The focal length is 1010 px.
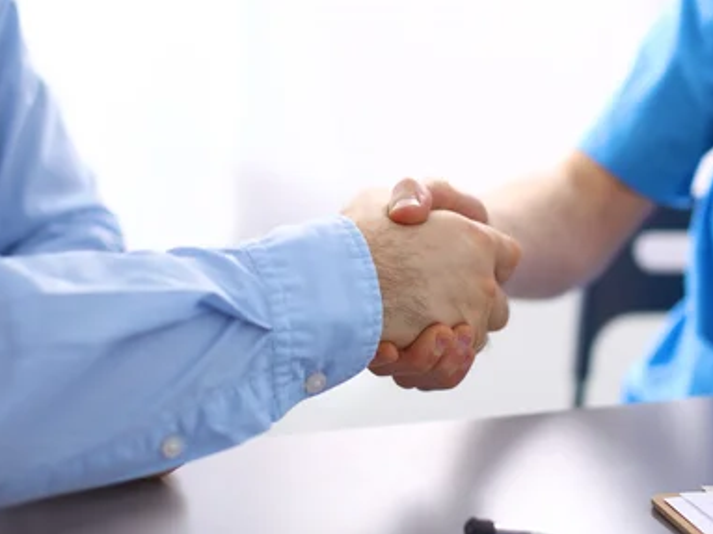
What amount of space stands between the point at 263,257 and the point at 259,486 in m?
0.14

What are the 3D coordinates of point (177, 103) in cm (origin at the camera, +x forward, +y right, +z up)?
(162, -28, 26)

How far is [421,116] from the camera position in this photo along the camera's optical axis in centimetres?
178

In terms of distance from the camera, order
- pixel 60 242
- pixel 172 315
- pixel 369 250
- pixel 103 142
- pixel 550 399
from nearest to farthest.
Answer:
pixel 172 315 < pixel 369 250 < pixel 60 242 < pixel 103 142 < pixel 550 399

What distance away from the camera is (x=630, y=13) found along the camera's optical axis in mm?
1861

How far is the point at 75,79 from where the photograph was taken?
5.19 feet

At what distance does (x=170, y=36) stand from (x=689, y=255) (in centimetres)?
87

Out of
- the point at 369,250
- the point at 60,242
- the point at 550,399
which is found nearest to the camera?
the point at 369,250

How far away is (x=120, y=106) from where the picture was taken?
1.61 meters

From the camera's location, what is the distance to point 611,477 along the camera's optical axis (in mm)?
643

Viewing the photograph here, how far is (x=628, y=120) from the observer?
1.13m

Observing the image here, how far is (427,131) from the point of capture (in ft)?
5.85

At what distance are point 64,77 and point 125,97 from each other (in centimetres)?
9

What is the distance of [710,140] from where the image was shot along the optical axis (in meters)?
1.13

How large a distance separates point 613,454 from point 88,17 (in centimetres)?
116

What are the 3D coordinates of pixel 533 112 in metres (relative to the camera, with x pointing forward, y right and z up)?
(1.83, 0.32, 0.28)

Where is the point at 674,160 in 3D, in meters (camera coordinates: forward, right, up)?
(1.13, 0.36, 0.12)

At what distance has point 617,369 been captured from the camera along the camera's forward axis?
6.98 ft

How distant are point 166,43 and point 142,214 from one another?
0.91 ft

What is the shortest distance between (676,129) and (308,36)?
761 mm

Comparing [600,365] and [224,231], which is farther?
[600,365]

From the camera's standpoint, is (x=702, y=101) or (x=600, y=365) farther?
(x=600, y=365)

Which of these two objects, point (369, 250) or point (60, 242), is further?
point (60, 242)
